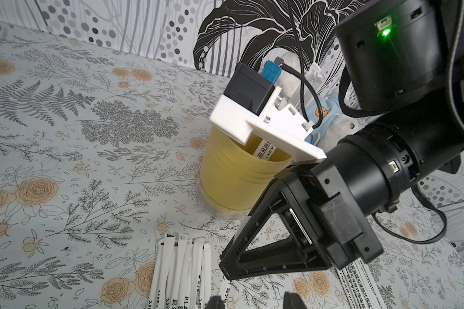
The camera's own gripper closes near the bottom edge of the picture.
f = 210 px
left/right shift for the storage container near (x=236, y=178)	1.9 cm to the left.
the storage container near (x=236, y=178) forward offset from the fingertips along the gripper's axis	17.4 cm.
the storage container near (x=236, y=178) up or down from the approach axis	Down.
